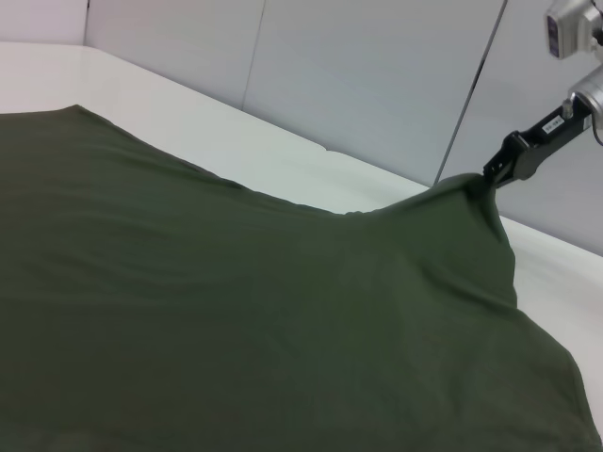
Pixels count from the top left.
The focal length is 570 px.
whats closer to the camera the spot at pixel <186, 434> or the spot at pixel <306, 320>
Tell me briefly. The spot at pixel <186, 434> is nearer.
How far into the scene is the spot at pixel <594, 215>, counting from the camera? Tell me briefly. Depth: 82.8 centimeters.
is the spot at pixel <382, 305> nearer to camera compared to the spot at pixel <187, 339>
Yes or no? no
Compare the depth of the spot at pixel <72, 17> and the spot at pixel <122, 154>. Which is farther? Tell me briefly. The more distant is the spot at pixel <72, 17>.
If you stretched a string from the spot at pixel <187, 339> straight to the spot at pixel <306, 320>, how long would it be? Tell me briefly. ~10.2 centimeters
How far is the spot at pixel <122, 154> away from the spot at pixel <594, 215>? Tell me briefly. approx 65.1 centimeters
